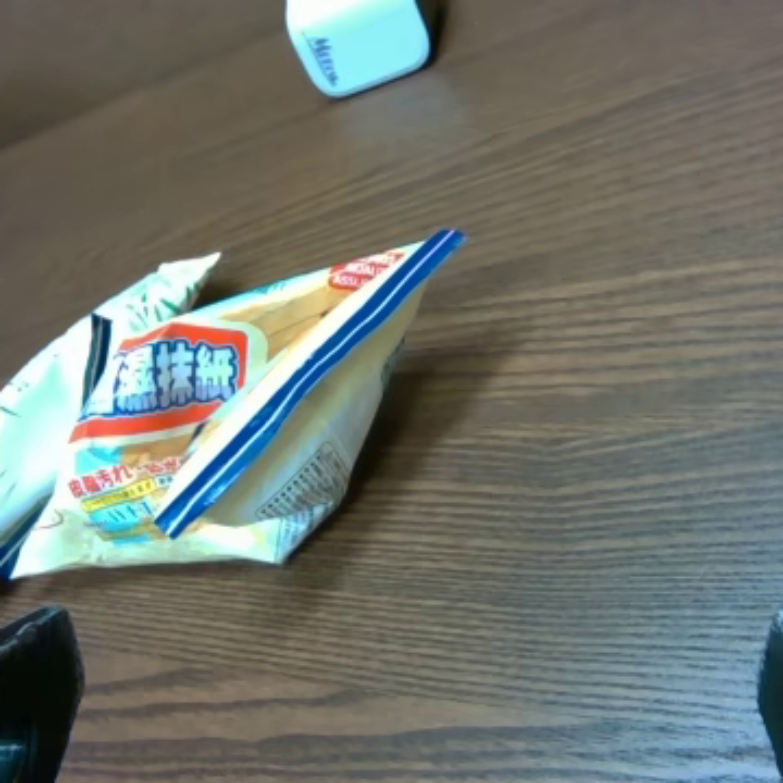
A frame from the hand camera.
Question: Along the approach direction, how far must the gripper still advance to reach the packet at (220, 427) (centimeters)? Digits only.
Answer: 12.9

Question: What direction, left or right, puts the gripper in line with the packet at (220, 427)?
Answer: left

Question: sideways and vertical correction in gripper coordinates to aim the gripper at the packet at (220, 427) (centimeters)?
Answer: left: 6.3, then down: 3.4

